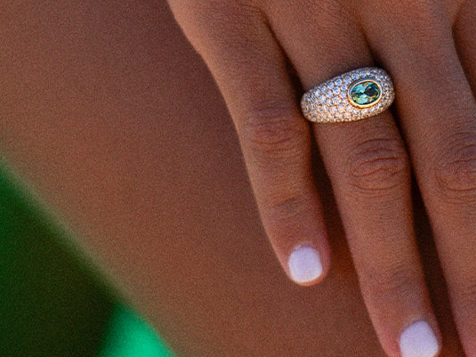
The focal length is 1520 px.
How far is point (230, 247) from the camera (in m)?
0.339
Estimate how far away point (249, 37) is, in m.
0.324
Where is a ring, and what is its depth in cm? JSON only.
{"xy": [349, 96], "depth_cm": 31.9}
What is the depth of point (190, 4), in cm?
32.7
